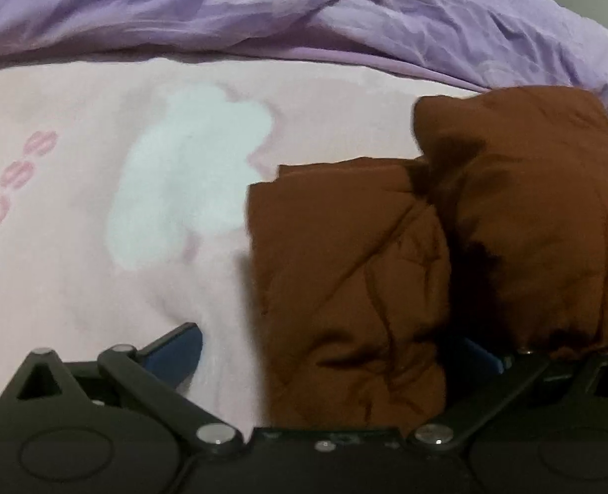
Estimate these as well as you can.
How far apart, point to point, are point 261,378 and the pink printed bedsheet near 68,190?
(a) 6 inches
(b) 9 inches
(c) 3 inches
=> a
dist point 201,292 to the rust-brown garment near 491,240? I need it in inches. Roughly is fine.
=> 5 inches
Find which of the pink printed bedsheet near 68,190 and the rust-brown garment near 491,240 lies farther from the camera.
(a) the pink printed bedsheet
(b) the rust-brown garment
=> a
Let me know the depth of point 171,337.
(a) 5 inches
(b) 3 inches
=> a
Which is nearer in depth, point 201,292 or point 583,333?
(a) point 201,292
(b) point 583,333
=> b
Camera-to-point 105,235 range?
(a) 2 inches
(b) 7 inches
(c) 3 inches
(d) 12 inches
=> b
What's the depth of point 261,378 in this frame?
(a) 11 inches
(b) 39 inches
(c) 21 inches
(d) 6 inches
=> d
Which of the two, point 109,31 or point 463,187, is further from the camera?
(a) point 109,31
(b) point 463,187
=> a
